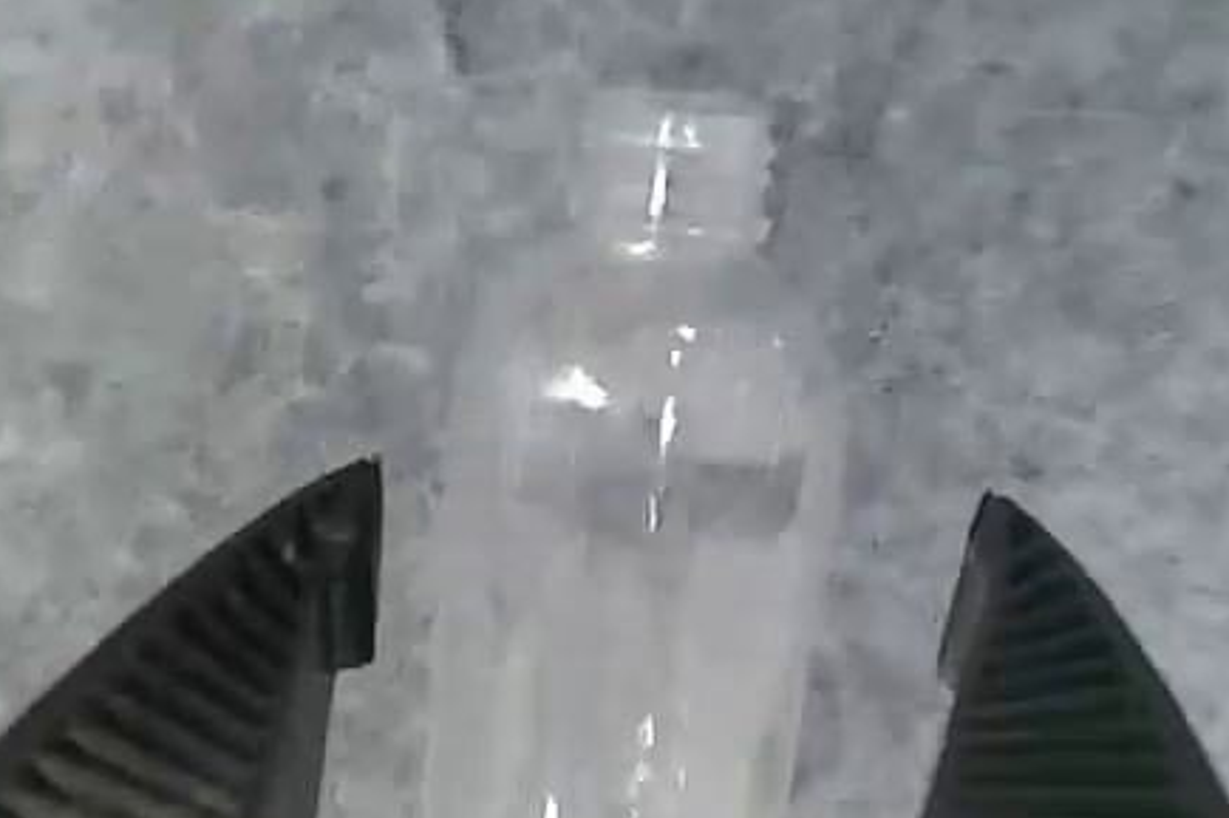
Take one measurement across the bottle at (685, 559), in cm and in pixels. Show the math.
Physical size ≈ 5.2 cm
Edge pixels: (437, 524), (821, 579)
Apparent size = √((821 − 437)² + (579 − 524)²) = 388 px
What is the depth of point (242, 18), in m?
0.138
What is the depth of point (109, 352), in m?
0.148
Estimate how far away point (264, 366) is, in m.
0.151
